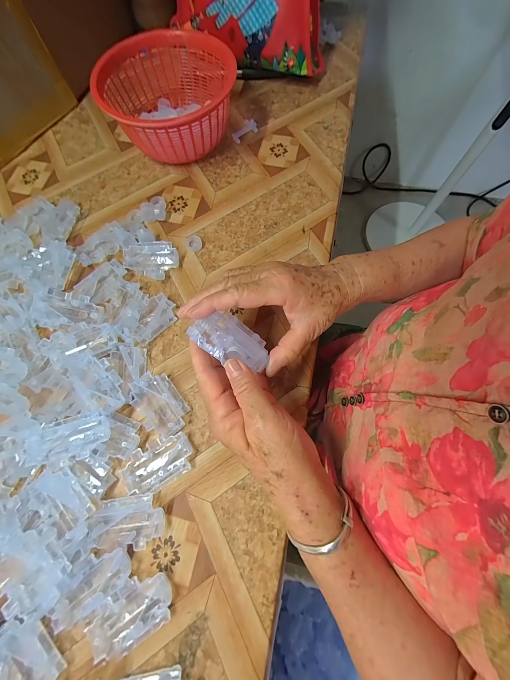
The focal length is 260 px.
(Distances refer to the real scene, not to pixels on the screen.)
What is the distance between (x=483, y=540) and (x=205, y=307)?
237 mm

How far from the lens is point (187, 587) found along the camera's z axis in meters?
0.239

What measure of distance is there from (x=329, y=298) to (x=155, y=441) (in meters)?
0.229

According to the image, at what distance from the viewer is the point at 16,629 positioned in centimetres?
21.8

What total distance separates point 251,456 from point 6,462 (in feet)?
0.849

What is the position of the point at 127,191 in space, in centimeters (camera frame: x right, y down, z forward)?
(-19.2, -22.3, 39.2)

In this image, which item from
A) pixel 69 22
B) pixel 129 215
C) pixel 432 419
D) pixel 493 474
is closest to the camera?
pixel 493 474

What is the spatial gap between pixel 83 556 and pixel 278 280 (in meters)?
0.304

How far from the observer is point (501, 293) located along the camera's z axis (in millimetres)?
184

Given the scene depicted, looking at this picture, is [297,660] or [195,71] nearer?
[195,71]

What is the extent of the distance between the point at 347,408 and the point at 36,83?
0.657 meters

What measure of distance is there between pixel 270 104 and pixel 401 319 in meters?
0.463

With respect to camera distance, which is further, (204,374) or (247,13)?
(247,13)

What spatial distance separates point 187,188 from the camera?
1.279 ft

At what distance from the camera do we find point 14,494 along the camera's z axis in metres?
0.249

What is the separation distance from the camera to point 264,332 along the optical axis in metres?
0.310

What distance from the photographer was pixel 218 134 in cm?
38.5

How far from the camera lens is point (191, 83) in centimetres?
43.6

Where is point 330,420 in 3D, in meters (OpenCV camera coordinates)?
(0.090, 0.097, 0.312)

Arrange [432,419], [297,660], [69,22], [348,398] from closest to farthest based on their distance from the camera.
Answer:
[432,419], [348,398], [69,22], [297,660]

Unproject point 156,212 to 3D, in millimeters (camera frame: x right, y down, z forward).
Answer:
(-135, -175, 358)

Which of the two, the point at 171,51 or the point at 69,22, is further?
the point at 69,22

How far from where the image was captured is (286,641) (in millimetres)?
618
